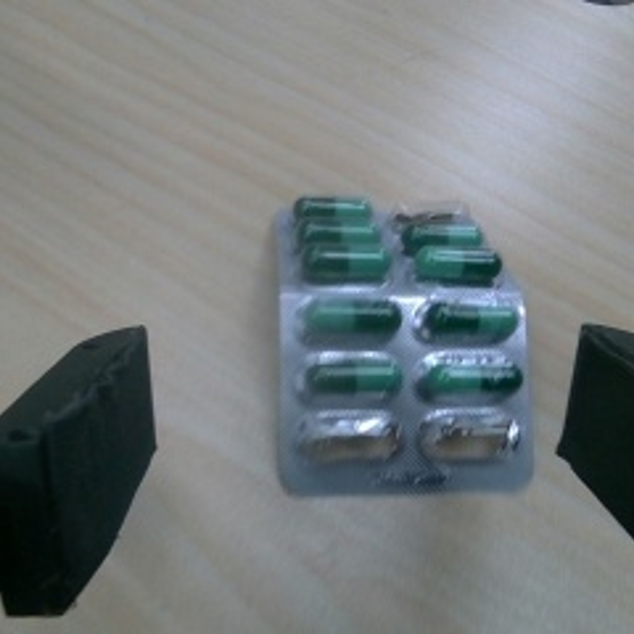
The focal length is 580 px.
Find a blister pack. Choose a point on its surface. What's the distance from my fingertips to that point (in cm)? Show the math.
Where the fingertips would meet: at (350, 350), depth: about 11.2 cm
Blister pack: at (400, 350), depth: about 13.0 cm
Forward = object depth - fingertip depth = 13.0 - 11.2 = 1.8 cm
Right of the fingertips: about 1.3 cm
Down from the fingertips: about 0.1 cm
Straight-line distance = sqrt(forward^2 + right^2 + down^2) = sqrt(1.8^2 + 1.3^2 + 0.1^2) = 2.2 cm
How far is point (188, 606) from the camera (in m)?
0.115
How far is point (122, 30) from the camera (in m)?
0.195
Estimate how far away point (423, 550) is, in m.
0.125
